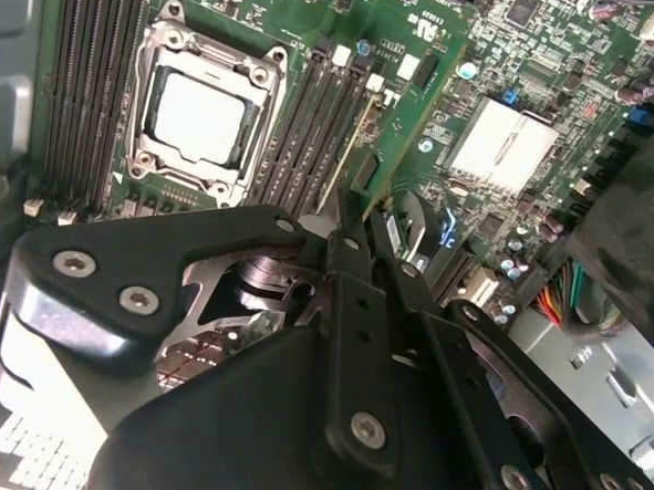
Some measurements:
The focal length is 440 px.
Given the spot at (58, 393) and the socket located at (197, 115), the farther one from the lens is the socket located at (197, 115).
